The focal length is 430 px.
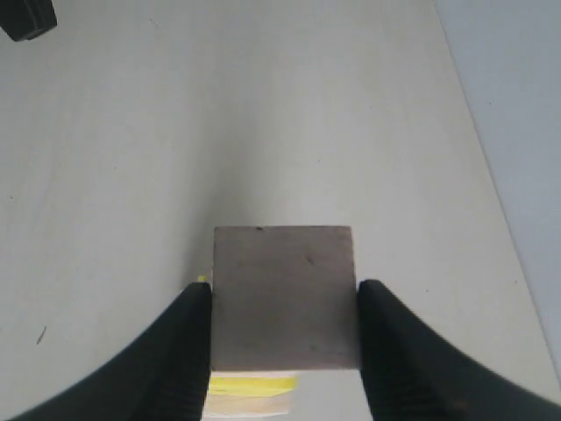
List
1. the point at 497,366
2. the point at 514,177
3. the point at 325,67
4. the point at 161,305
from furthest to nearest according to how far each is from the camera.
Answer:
the point at 325,67, the point at 514,177, the point at 497,366, the point at 161,305

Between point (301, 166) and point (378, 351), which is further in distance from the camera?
point (301, 166)

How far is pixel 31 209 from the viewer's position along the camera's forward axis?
1.312ft

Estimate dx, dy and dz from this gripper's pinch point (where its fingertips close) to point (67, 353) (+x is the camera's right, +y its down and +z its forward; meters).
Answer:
(-0.171, 0.094, 0.230)

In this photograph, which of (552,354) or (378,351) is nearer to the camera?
(378,351)

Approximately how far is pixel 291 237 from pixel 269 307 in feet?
0.081

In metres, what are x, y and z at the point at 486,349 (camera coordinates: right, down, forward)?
(0.206, 0.156, 0.435)

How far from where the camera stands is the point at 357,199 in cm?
48.8

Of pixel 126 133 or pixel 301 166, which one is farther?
pixel 301 166

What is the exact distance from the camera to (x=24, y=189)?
1.339 feet

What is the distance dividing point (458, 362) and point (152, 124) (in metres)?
0.445

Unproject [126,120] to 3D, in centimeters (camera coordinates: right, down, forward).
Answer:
(-16.5, -7.8, 47.0)

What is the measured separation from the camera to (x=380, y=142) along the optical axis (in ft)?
1.768

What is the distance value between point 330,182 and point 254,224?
106 mm

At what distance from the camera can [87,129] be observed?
17.85 inches

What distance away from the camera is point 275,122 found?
0.516 meters

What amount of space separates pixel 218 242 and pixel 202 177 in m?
0.345

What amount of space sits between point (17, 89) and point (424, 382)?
19.97 inches

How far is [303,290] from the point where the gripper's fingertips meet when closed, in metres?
0.012

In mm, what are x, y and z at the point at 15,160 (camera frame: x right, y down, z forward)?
(-254, -32, 420)

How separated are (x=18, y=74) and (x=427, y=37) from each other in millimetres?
554

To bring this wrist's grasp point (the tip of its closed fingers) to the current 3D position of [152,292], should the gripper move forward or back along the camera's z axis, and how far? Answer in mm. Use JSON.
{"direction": "forward", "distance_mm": 267}

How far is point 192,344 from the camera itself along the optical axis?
9.7 cm

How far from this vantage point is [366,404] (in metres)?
0.064

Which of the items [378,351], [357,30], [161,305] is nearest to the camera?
[378,351]

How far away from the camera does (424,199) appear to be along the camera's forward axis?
51.1 centimetres

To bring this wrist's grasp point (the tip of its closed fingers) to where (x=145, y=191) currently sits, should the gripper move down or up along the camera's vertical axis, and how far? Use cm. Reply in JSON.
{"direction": "up", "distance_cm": 3.5}
